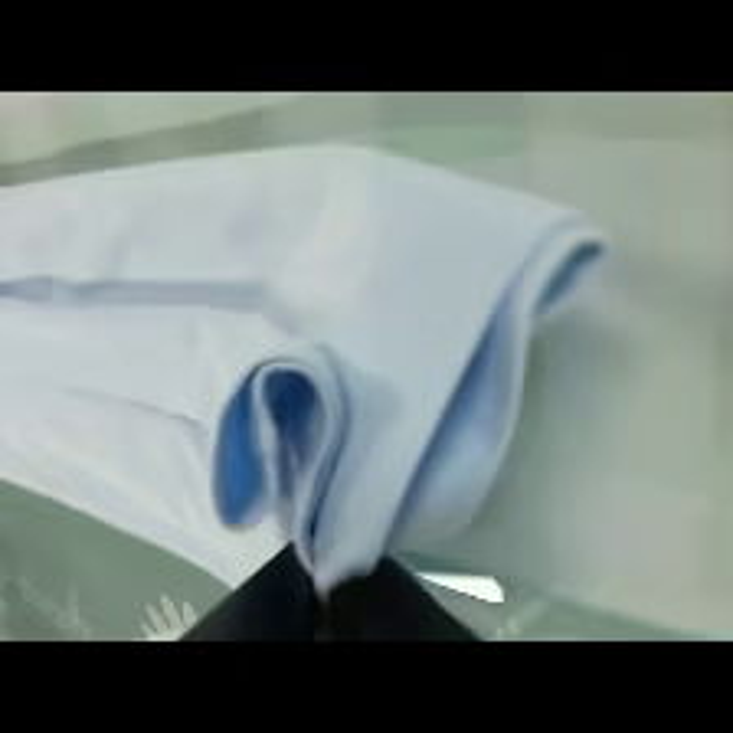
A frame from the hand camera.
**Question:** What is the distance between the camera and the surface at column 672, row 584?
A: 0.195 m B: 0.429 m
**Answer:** A

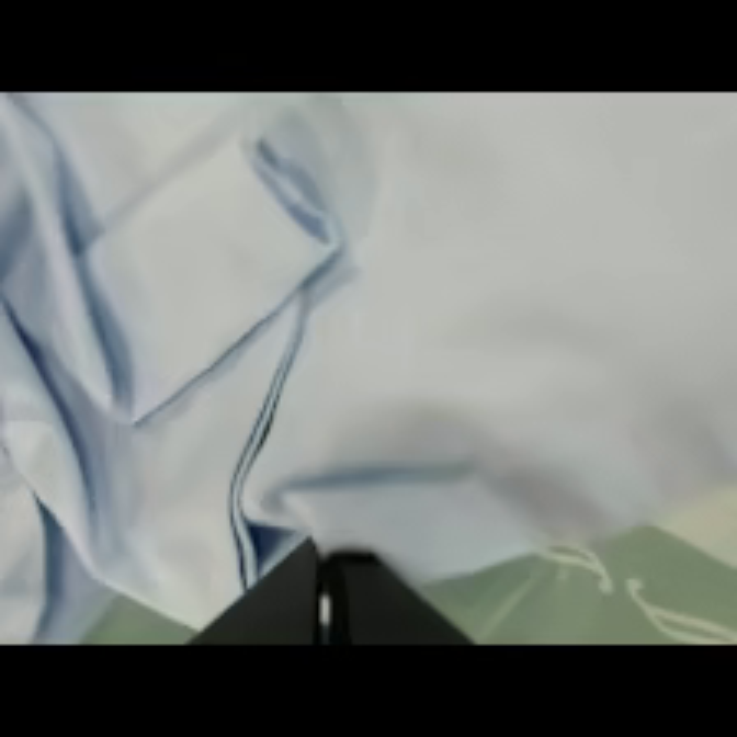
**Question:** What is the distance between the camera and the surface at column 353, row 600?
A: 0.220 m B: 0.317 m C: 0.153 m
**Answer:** C

